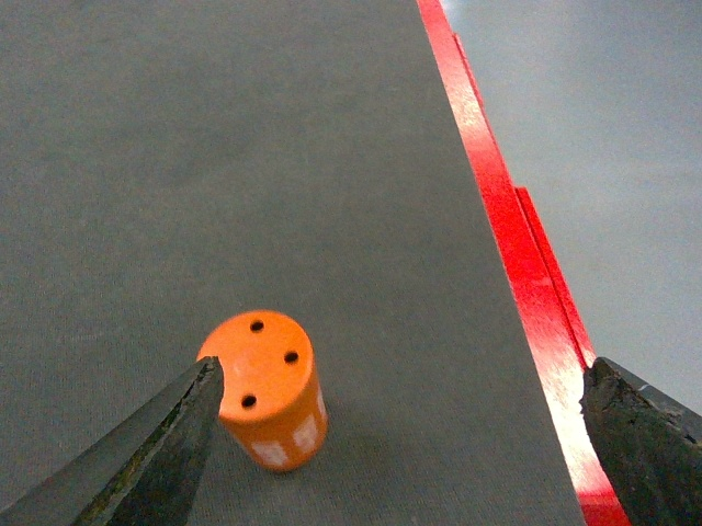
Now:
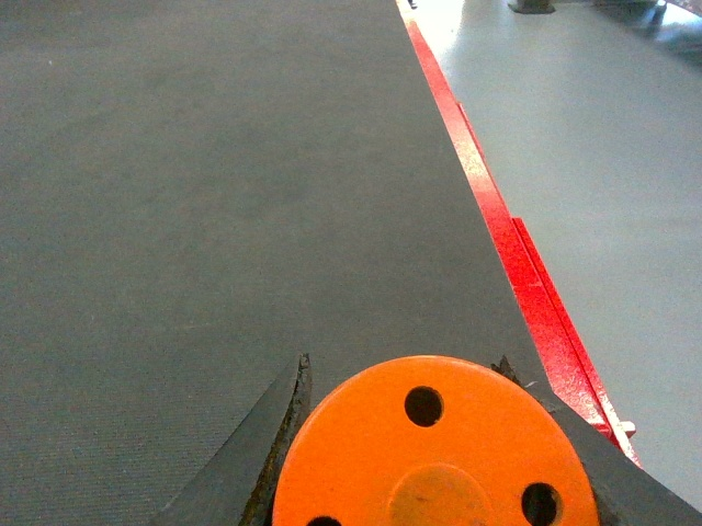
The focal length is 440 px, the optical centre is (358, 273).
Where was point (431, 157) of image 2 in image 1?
[416, 104]
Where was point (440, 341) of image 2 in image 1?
[410, 364]
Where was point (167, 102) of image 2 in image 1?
[92, 27]
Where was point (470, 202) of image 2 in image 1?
[461, 165]
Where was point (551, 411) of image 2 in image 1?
on the gripper
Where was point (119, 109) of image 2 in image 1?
[29, 33]
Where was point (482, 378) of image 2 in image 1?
moved
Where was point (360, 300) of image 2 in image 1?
[307, 303]
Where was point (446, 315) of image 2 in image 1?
[421, 325]
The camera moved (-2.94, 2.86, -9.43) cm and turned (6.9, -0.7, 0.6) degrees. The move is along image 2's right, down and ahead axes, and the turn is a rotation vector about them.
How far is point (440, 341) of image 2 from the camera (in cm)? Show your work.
Same point in image 1: (410, 364)
Lens distortion: small
Without the rotation = (410, 364) rotated by (-6.9, 0.7, -0.6) degrees = (419, 421)
Disparity in y = 421 - 341 = 80 px
Pixels from centre = 421 - 273 = 148 px
Depth = (focal length × move down - pixels from centre × move ahead) / disparity = (440 × 2.86 - 148 × (-9.43)) / 80 = (1258.4 - (-1395.64)) / 80 = 2654.04 / 80 = 33.2 cm
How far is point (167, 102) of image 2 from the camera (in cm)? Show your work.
Same point in image 1: (92, 27)
Lens distortion: small
Without the rotation = (92, 27) rotated by (-6.9, 0.7, -0.6) degrees = (112, 96)
Disparity in x = 112 - 167 = -55 px
Pixels from centre = 112 - 358 = -246 px
Depth = (focal length × move right - pixels from centre × move ahead) / disparity = (440 × (-2.94) - (-246) × (-9.43)) / (-55) = (-1293.6 - 2319.78) / (-55) = -3613.38 / (-55) = 65.7 cm
